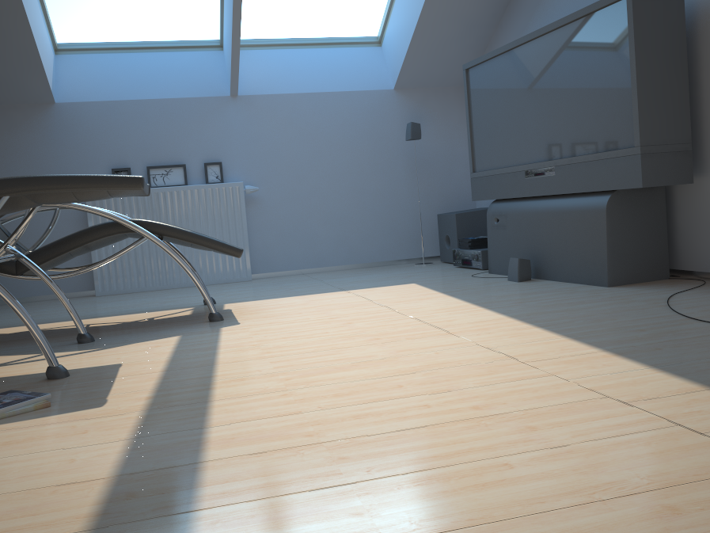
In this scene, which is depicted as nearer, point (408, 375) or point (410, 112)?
point (408, 375)

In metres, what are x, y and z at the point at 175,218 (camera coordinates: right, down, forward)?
(-1.41, -0.37, 5.49)

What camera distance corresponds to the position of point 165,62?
18.7ft

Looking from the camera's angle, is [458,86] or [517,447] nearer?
[517,447]

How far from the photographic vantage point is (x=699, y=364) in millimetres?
1936

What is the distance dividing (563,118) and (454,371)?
90.3 inches

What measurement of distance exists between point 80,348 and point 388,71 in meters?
3.94

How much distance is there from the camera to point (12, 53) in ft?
15.8

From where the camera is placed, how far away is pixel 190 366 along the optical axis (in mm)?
2477

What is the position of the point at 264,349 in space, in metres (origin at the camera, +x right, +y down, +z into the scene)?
(-0.34, 0.32, 2.67)

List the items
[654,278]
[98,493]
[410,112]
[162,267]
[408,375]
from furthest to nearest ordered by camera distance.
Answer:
[410,112] → [162,267] → [654,278] → [408,375] → [98,493]

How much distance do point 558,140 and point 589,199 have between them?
17.2 inches

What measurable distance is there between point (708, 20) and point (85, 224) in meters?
4.42

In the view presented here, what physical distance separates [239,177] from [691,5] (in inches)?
137

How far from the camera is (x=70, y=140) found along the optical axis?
5387 millimetres

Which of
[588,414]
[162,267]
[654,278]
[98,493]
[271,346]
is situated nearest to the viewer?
[98,493]

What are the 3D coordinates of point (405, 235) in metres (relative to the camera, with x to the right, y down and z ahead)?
(0.44, -0.27, 6.09)

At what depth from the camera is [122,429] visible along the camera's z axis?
1.77 m

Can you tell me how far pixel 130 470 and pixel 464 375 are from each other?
0.98 metres

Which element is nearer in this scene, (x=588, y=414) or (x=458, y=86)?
(x=588, y=414)

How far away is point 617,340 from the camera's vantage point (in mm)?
2321

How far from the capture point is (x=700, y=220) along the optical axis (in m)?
3.57

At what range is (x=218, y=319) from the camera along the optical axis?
353 cm
